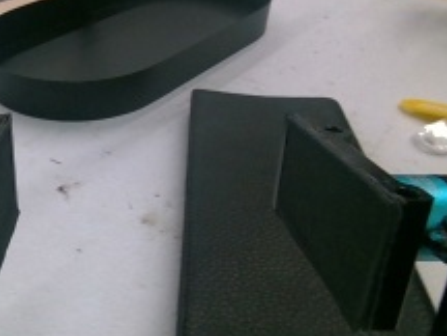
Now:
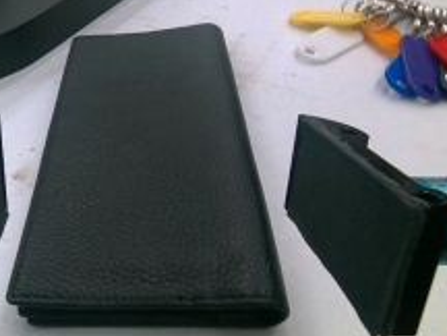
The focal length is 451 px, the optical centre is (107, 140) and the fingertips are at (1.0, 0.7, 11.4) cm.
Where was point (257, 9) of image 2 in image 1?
[364, 90]
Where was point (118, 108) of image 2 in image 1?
[253, 170]
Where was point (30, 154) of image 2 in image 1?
[155, 200]
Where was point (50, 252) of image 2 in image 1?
[214, 309]
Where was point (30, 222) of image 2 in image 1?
[185, 275]
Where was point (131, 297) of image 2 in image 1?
out of view
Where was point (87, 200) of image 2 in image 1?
[242, 260]
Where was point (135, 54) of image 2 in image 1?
[259, 116]
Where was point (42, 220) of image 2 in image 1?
[200, 275]
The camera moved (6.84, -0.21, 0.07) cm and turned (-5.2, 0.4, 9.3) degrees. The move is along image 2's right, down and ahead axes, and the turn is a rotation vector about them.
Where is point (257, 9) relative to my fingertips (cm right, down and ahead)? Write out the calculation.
Same point in image 1: (364, 90)
Lens distortion: small
Without the rotation = (364, 90) rotated by (5.2, -0.4, -9.3) degrees = (350, 7)
Shift in x = 350 − 257 = 93 px
Pixels from centre = 350 − 107 = 243 px
Depth = (focal length × move right − pixels from centre × move ahead) ÷ shift = (451 × 6.84 − 243 × 0.07) ÷ 93 = (3084.84 − 17.01) ÷ 93 = 3067.83 ÷ 93 = 33.0 cm
Right of the camera = (x − centre x) × depth ÷ focal length = (257 − 107) × 33.0 ÷ 451 = 11.0 cm
Down from the camera = (y − centre y) × depth ÷ focal length = (9 − 140) × 33.0 ÷ 451 = -9.6 cm
Offset = (right, down, depth) − fingertips = (11.0, -9.6, 33.0) − (1.0, 0.7, 11.4) = (10.0, -10.3, 21.6) cm
Is that point where the fingertips would close? no
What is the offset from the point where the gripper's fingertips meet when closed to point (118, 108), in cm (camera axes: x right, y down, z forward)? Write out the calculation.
Same point in image 1: (253, 170)
Lens distortion: small
Without the rotation = (253, 170) rotated by (5.2, -0.4, -9.3) degrees = (249, 105)
Shift in x = 249 − 118 = 131 px
Pixels from centre = 249 − 107 = 142 px
Depth = (focal length × move right − pixels from centre × move ahead) ÷ shift = (451 × 6.84 − 142 × 0.07) ÷ 131 = (3084.84 − 9.94) ÷ 131 = 3074.9 ÷ 131 = 23.5 cm
Right of the camera = (x − centre x) × depth ÷ focal length = (118 − 107) × 23.5 ÷ 451 = 0.6 cm
Down from the camera = (y − centre y) × depth ÷ focal length = (108 − 140) × 23.5 ÷ 451 = -1.7 cm
Offset = (right, down, depth) − fingertips = (0.6, -1.7, 23.5) − (1.0, 0.7, 11.4) = (-0.4, -2.4, 12.1) cm
Is that point where the fingertips would close? no
